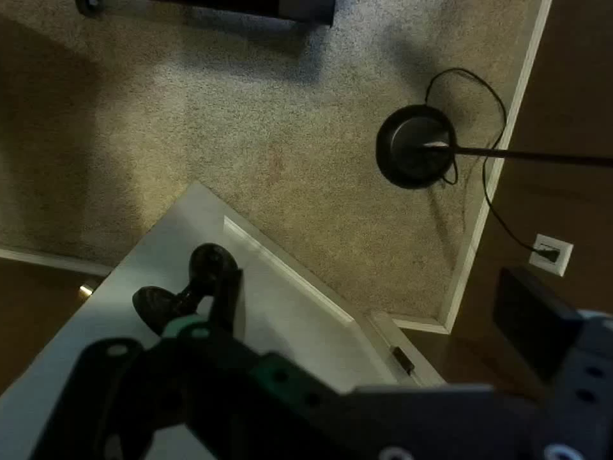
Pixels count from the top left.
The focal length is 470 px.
Distance of the spot at column 576, row 271 from the lens? 967 mm
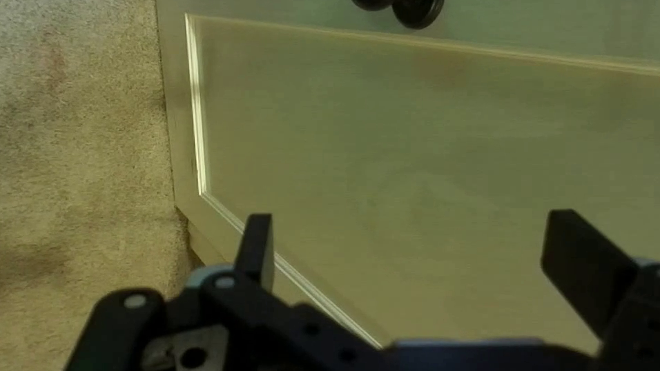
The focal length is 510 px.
Distance of the spot at column 11, row 284 from the lens? 1235 mm
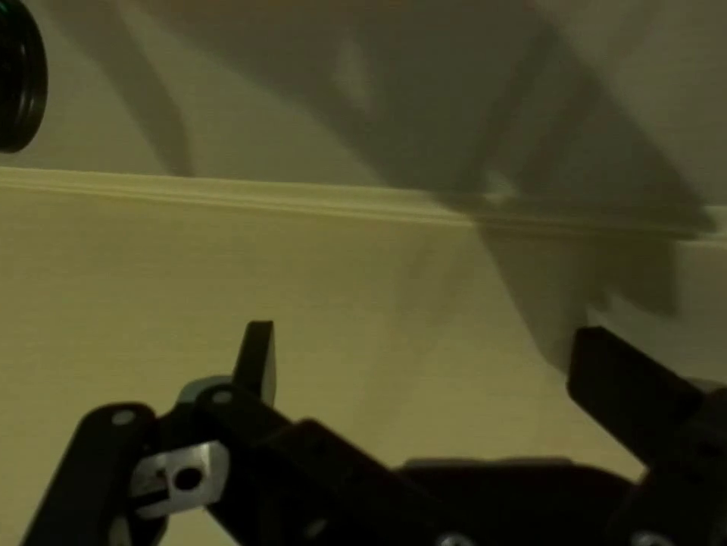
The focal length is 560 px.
Distance of the spot at column 658, row 420 from the lens? 103 mm
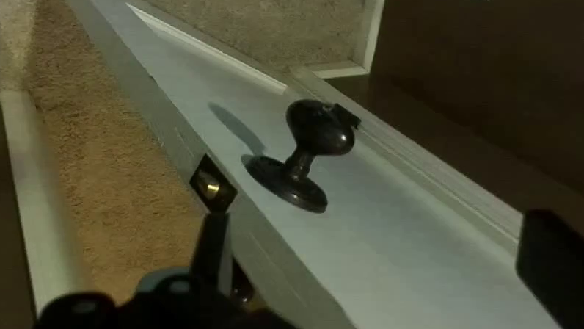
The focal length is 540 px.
Distance of the spot at column 37, row 118 from the lens? 1084 mm
